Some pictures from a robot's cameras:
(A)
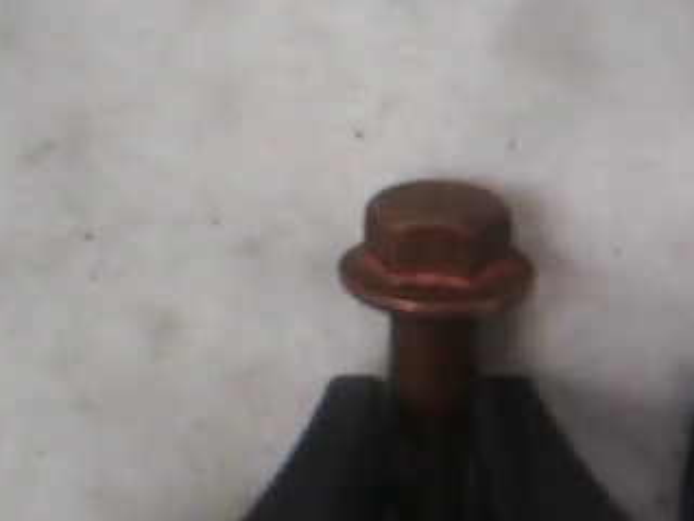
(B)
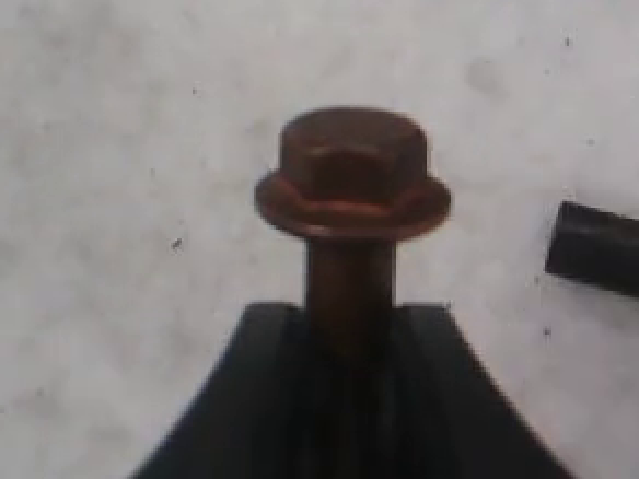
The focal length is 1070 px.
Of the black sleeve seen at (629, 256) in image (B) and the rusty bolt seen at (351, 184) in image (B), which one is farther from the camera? The black sleeve
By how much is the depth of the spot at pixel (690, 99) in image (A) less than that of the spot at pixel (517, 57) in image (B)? 157 mm
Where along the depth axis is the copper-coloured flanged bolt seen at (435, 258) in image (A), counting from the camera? About 106 mm
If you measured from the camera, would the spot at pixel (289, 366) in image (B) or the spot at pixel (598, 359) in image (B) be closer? The spot at pixel (289, 366) in image (B)
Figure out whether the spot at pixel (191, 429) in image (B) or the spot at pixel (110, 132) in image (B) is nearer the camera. The spot at pixel (191, 429) in image (B)
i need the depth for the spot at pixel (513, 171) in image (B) About 262 mm
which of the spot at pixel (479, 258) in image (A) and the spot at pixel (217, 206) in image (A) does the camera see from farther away The spot at pixel (217, 206) in image (A)
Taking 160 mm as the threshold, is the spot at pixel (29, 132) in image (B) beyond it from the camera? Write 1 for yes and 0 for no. 1
